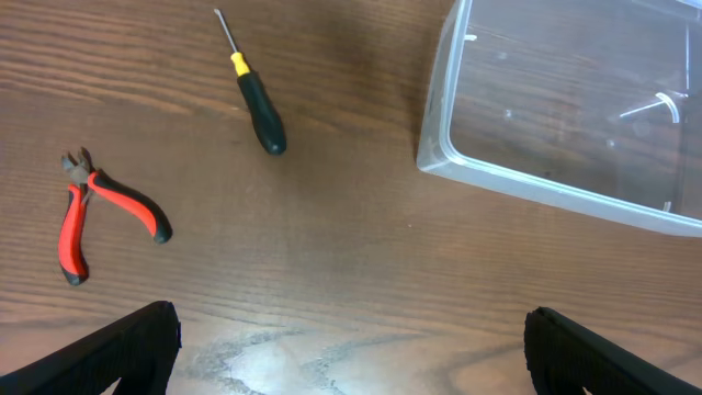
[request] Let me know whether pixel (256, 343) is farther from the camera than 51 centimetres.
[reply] no
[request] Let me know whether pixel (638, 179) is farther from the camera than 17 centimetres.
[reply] yes
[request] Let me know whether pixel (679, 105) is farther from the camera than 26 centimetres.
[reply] yes
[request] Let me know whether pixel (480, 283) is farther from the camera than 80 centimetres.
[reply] no
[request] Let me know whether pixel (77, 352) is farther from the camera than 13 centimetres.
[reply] no
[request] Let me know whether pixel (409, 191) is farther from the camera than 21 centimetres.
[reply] yes
